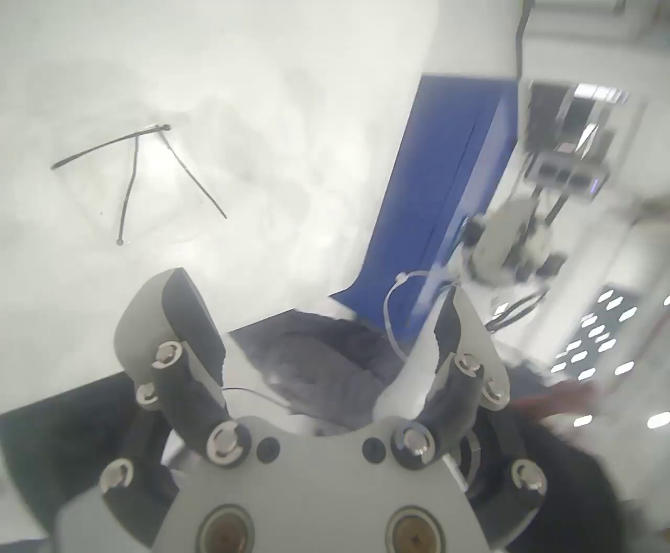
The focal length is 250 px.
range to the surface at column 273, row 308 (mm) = 421
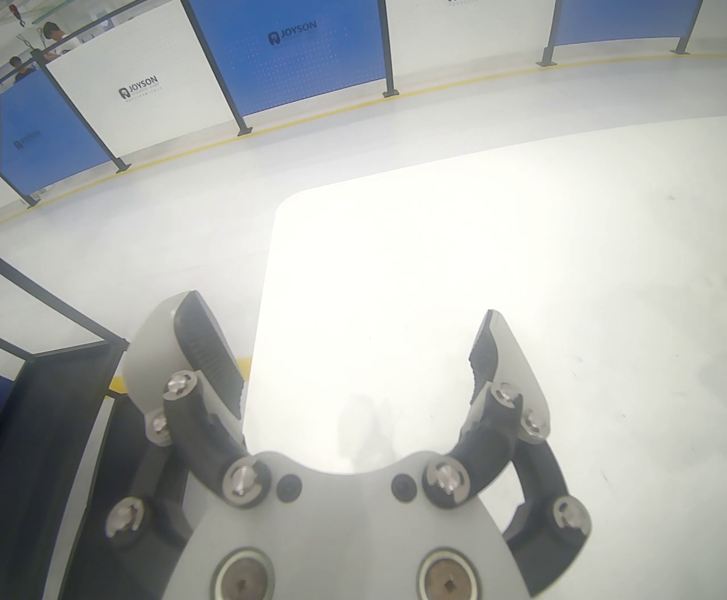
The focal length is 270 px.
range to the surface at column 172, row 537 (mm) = 61
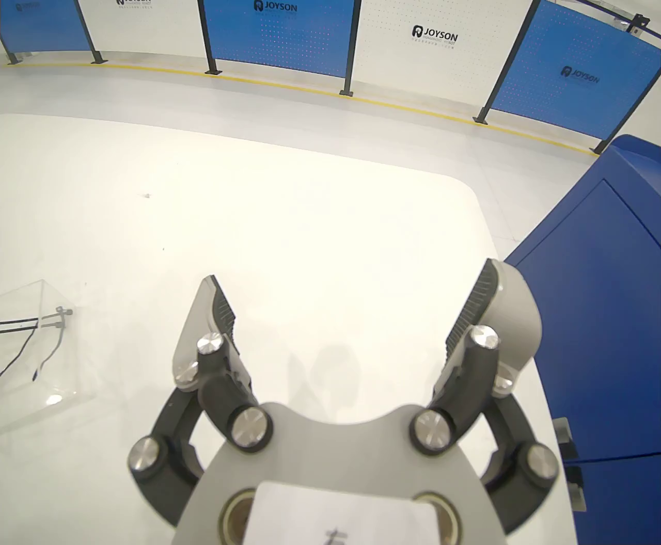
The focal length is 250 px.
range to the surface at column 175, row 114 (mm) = 1987
